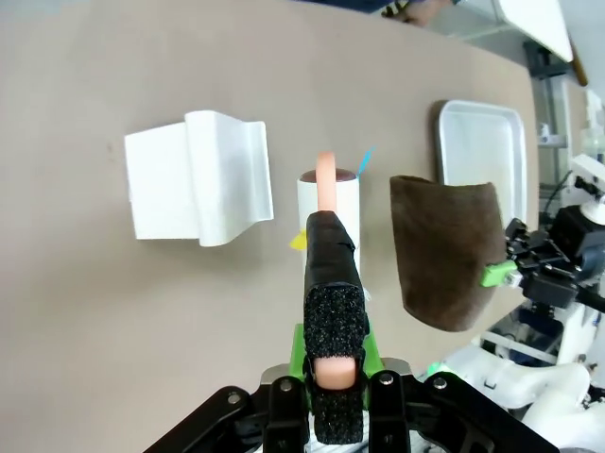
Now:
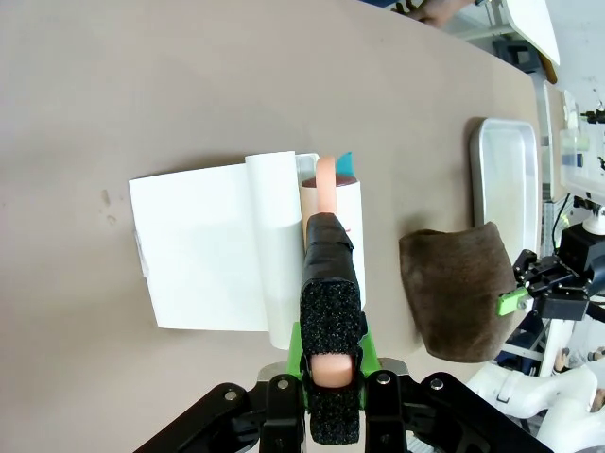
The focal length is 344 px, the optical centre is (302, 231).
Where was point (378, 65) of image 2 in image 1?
[332, 53]
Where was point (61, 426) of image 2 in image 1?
[58, 309]
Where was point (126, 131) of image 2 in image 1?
[124, 103]
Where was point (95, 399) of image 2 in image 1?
[86, 290]
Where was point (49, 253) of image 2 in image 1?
[68, 179]
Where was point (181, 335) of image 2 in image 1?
[153, 247]
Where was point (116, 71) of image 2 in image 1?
[120, 63]
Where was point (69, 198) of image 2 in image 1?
[84, 144]
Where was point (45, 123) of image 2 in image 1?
[72, 96]
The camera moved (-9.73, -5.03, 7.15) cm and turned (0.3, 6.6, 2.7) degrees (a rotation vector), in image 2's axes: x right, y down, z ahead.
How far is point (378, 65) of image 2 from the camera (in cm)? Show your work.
Same point in image 1: (332, 53)
Lens distortion: too large to triangulate
Depth by eye ≈ 32.3 cm
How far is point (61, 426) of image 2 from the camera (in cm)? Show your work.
Same point in image 1: (58, 309)
Lens distortion: too large to triangulate
Depth by eye ≈ 17.8 cm
